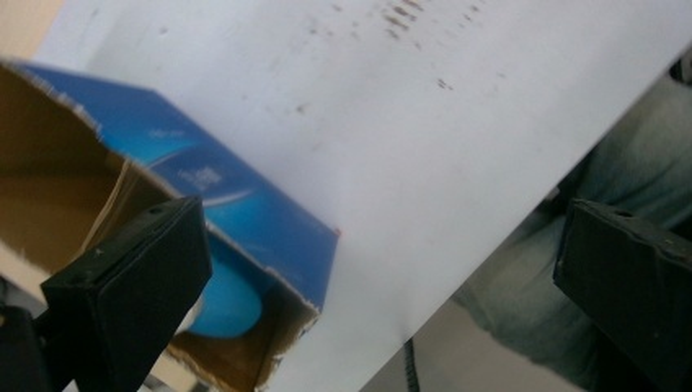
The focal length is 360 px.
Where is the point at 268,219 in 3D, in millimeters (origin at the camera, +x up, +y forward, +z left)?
(-19, 291, 64)

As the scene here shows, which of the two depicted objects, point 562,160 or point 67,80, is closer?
point 67,80

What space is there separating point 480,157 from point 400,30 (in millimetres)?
151

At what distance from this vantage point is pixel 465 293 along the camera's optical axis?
49.9cm

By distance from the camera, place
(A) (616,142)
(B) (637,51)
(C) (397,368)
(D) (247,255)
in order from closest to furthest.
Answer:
(D) (247,255), (B) (637,51), (A) (616,142), (C) (397,368)

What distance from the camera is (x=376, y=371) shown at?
1.375 ft

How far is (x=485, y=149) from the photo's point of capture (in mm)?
365

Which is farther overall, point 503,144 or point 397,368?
point 397,368

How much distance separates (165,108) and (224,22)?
10.2 centimetres

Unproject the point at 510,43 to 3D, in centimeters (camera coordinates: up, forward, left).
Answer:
(14.9, 34.4, -16.0)

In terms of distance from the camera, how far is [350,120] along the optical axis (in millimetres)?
362

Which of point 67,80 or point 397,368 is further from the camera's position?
point 397,368

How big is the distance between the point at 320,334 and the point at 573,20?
0.419 meters

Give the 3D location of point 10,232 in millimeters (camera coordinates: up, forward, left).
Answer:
(-25, 238, 228)

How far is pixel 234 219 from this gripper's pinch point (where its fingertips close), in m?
0.161

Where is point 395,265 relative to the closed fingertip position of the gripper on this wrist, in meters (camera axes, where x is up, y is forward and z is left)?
(-0.069, 0.279, -0.045)

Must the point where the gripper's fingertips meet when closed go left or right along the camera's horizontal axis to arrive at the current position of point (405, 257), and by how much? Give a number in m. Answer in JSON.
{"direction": "right", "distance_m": 0.055}

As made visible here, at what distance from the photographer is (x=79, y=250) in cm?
25.4

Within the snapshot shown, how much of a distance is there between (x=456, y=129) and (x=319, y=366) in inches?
12.30

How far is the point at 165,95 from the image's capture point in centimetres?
36.1

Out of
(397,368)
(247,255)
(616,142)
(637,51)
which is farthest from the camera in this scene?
(397,368)

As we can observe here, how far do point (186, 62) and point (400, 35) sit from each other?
0.215 metres

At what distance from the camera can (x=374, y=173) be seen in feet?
1.221

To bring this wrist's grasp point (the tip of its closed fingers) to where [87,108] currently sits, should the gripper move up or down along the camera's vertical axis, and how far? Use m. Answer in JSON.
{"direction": "up", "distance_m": 0.065}

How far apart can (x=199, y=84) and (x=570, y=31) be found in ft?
1.211

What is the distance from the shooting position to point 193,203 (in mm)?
87

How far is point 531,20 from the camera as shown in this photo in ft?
1.113
